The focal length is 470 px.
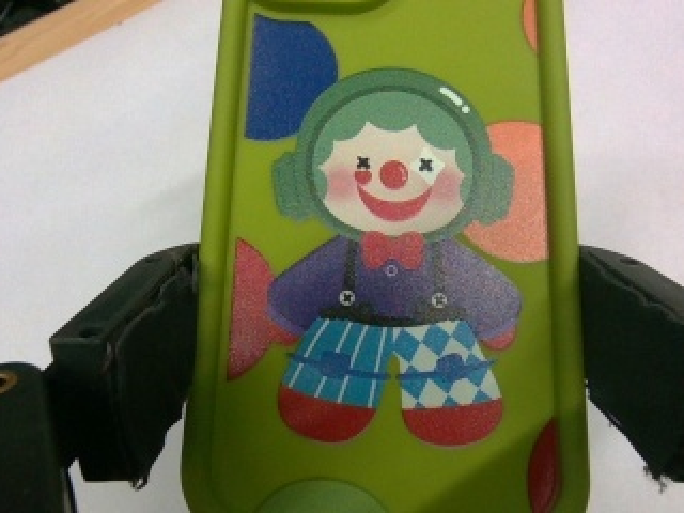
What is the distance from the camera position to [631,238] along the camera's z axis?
0.178 meters

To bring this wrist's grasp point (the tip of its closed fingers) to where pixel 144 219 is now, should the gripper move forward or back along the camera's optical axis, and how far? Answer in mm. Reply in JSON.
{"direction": "forward", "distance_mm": 107}

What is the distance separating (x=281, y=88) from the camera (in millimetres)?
91

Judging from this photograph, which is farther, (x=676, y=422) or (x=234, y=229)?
(x=234, y=229)

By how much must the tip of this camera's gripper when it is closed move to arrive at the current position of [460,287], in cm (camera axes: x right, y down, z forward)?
(1.2, -0.2, -3.0)

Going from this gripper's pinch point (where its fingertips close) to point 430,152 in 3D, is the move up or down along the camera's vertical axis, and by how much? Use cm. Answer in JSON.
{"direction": "up", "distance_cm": 2.7}

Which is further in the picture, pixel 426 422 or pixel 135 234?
pixel 135 234

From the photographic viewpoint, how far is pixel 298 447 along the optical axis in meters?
0.078

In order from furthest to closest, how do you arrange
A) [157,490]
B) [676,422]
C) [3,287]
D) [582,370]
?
[3,287]
[157,490]
[582,370]
[676,422]

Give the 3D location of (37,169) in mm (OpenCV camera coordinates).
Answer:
(-165, -47, 249)

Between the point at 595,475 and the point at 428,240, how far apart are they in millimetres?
111

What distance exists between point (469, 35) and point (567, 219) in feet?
0.136

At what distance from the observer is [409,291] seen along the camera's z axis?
0.274 feet

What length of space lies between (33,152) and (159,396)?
247 millimetres

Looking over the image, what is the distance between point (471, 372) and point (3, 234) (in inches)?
9.66

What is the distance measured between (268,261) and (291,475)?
0.037 metres

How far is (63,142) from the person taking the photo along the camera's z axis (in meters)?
0.257

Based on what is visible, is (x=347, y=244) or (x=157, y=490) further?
(x=157, y=490)

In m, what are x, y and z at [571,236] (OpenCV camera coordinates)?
(0.042, -0.004, 0.084)

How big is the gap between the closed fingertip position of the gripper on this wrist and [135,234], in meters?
0.149

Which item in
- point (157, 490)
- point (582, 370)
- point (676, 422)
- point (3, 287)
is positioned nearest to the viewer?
point (676, 422)

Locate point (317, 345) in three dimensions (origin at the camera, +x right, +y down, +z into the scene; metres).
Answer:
(-0.004, 0.016, 0.082)

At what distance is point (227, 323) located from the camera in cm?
8.3

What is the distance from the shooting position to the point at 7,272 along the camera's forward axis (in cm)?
21.8

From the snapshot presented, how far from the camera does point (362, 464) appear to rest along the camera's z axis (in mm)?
77

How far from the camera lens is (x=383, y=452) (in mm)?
78

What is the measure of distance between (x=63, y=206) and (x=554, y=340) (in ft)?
0.779
